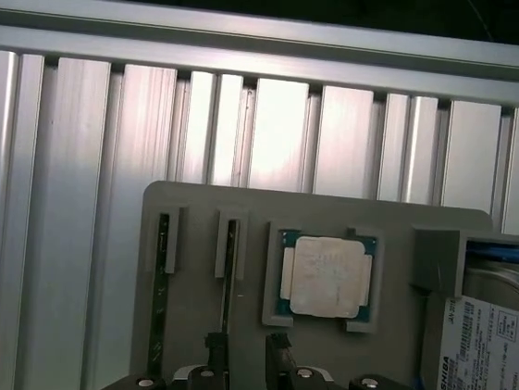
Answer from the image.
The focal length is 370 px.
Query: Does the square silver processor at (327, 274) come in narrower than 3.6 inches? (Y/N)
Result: Y.
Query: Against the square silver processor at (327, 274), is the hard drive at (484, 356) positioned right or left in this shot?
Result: Right.
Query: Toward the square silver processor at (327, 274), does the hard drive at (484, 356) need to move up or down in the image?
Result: Up.
